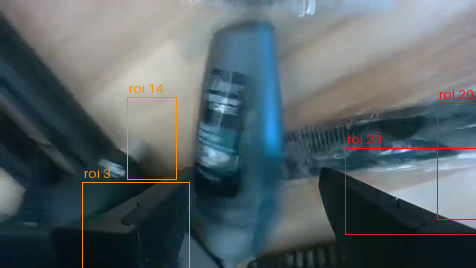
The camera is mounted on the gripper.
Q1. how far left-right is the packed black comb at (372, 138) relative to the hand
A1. Around 5.4 cm to the right.

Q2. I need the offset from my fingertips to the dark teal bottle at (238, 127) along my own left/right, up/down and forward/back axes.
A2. Shift 1.1 cm to the left, 2.5 cm up and 0.4 cm back.

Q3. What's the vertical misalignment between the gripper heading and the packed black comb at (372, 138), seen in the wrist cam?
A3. Go 1.5 cm up.

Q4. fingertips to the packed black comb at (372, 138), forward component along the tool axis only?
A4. Looks like 1.2 cm.

